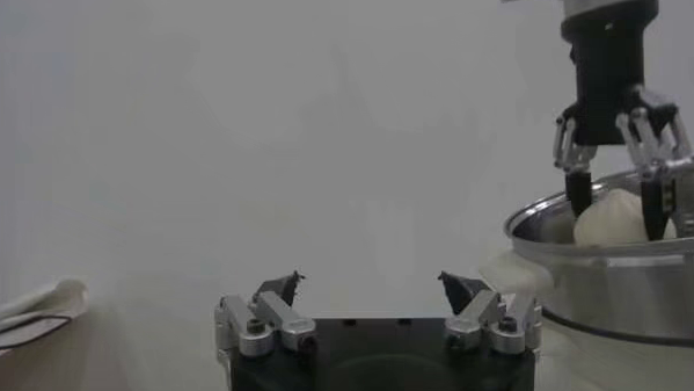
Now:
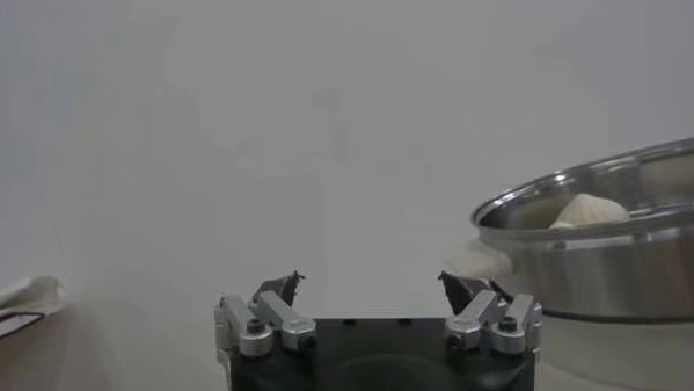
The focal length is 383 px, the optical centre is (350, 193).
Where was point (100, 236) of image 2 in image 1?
[123, 240]
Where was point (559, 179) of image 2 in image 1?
[594, 188]
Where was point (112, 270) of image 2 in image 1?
[135, 275]
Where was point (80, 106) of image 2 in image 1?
[104, 111]
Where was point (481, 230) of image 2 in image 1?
[515, 241]
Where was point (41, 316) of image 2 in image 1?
[68, 319]
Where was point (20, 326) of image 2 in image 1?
[48, 330]
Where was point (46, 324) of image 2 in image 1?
[72, 327]
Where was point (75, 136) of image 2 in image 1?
[100, 141]
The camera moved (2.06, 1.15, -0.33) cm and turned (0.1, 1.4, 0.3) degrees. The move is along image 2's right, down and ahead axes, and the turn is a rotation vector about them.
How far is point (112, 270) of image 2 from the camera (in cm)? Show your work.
Match in image 1: (135, 275)
Lens distortion: small
Without the rotation = (135, 275) rotated by (-0.1, -1.4, -0.3) degrees = (123, 278)
Parallax in x = 123 − 112 = 11 px
Pixels from centre = 123 − 350 = -227 px
Depth = (focal length × move right − pixels from centre × move ahead) ÷ parallax = (383 × 2.06 − (-227) × (-0.33)) ÷ 11 = (788.98 − 74.91) ÷ 11 = 714.07 ÷ 11 = 64.9 cm
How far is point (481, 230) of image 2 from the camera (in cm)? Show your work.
Match in image 1: (515, 241)
Lens distortion: small
Without the rotation = (515, 241) rotated by (-0.1, -1.4, -0.3) degrees = (504, 240)
Parallax in x = 504 − 481 = 23 px
Pixels from centre = 504 − 350 = 154 px
Depth = (focal length × move right − pixels from centre × move ahead) ÷ parallax = (383 × 2.06 − 154 × (-0.33)) ÷ 23 = (788.98 − (-50.82)) ÷ 23 = 839.8 ÷ 23 = 36.5 cm
